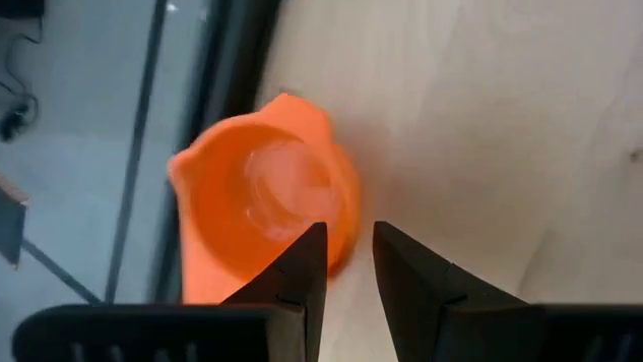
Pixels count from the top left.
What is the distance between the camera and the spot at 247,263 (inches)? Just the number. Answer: 5
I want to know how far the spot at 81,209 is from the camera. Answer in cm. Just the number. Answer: 99
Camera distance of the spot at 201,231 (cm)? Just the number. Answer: 12
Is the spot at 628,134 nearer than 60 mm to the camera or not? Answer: No.
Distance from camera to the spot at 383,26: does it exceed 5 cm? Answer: Yes.
